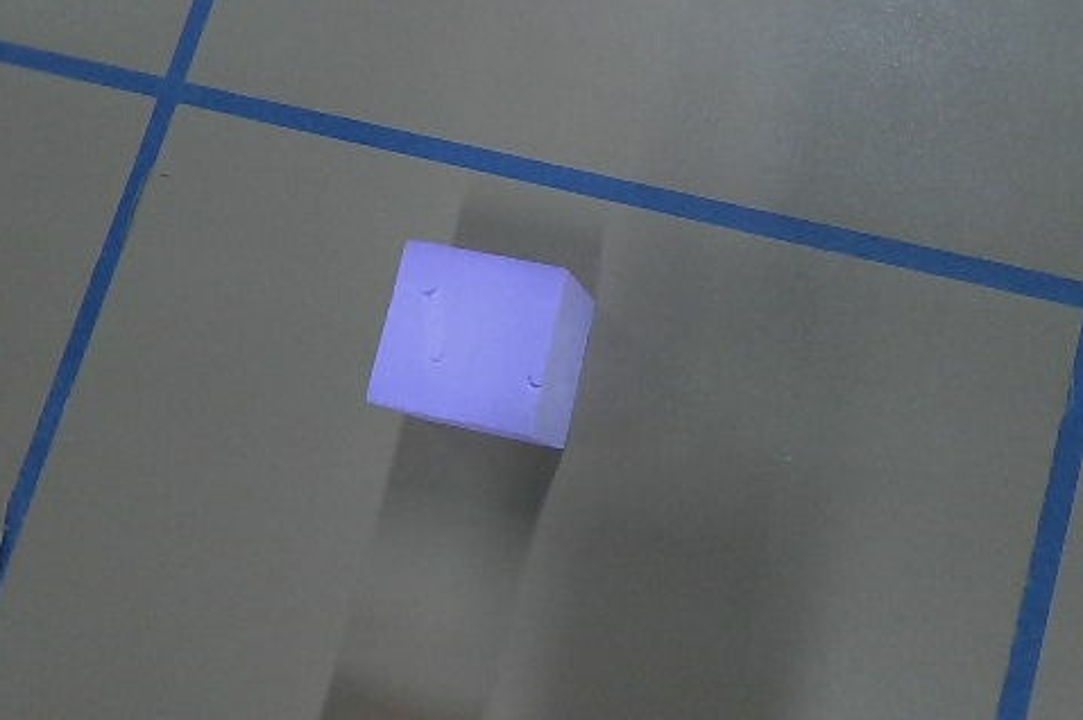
From where the picture was taken, the block at (x=485, y=331) is about 36.3 centimeters away.
Edge to edge, the block at (x=485, y=331) spans 7.6 centimeters.
